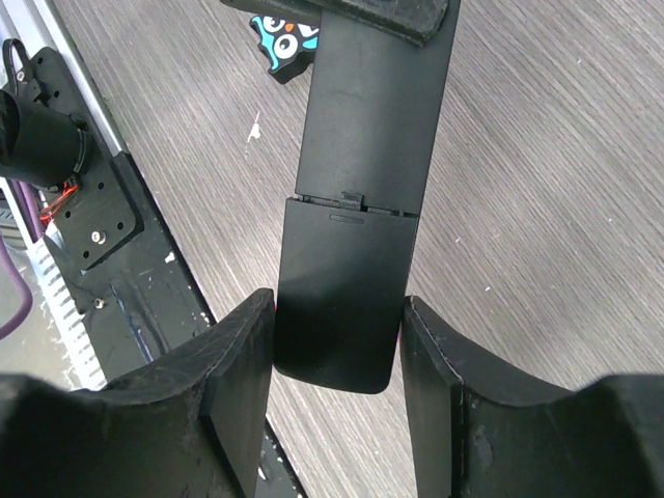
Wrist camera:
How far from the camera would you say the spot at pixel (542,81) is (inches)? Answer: 10.5 in.
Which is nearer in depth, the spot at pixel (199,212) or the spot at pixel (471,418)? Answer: The spot at pixel (471,418) is closest.
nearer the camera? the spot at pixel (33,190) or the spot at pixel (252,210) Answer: It's the spot at pixel (252,210).
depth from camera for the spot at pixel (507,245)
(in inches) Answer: Roughly 10.5 in from the viewpoint.
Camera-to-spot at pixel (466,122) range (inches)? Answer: That's 11.1 in.
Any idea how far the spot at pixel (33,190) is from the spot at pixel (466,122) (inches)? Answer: It comes to 14.9 in.
